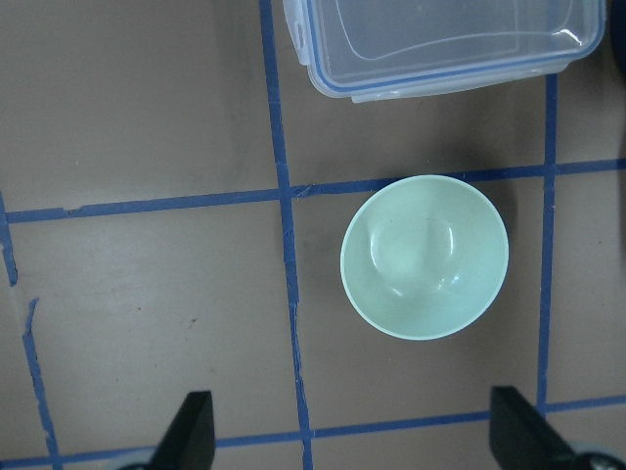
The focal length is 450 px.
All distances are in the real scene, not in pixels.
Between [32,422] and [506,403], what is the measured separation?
46.9 cm

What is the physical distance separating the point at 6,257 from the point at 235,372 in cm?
22.9

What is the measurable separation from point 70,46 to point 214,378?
0.32 metres

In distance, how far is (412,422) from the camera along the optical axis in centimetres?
46.0

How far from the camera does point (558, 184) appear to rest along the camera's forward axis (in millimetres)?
413

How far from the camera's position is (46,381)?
429mm

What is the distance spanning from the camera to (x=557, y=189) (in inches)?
16.30

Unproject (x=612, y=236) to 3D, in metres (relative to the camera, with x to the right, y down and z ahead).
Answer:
(0.280, 0.001, 0.427)

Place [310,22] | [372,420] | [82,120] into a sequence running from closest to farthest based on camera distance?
1. [310,22]
2. [82,120]
3. [372,420]

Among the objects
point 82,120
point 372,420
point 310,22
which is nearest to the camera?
point 310,22

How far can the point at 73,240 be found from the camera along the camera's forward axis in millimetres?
401

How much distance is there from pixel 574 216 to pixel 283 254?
27.2 cm

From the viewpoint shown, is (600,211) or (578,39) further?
(600,211)

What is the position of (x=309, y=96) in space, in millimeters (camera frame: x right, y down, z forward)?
(-5, -117, 385)

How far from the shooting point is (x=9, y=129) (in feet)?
1.24

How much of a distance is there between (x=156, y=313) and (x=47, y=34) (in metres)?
0.25

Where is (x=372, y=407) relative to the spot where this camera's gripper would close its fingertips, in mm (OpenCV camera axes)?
(45, 114, 293)

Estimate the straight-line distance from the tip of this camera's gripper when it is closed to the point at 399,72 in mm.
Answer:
230

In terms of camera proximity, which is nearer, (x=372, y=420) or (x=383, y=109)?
(x=383, y=109)

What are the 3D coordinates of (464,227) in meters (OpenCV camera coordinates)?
(0.130, -0.006, 0.397)

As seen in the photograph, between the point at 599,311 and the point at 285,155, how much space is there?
0.34 meters

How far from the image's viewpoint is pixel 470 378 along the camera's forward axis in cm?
45.2

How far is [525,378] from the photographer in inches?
17.93

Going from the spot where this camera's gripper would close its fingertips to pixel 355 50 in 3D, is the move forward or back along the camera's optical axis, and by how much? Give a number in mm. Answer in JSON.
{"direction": "forward", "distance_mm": 146}

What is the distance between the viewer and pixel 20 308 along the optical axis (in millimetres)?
412

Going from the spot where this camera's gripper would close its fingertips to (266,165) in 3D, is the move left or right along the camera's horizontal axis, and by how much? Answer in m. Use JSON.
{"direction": "left", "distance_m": 0.054}

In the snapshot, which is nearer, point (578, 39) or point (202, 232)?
point (578, 39)
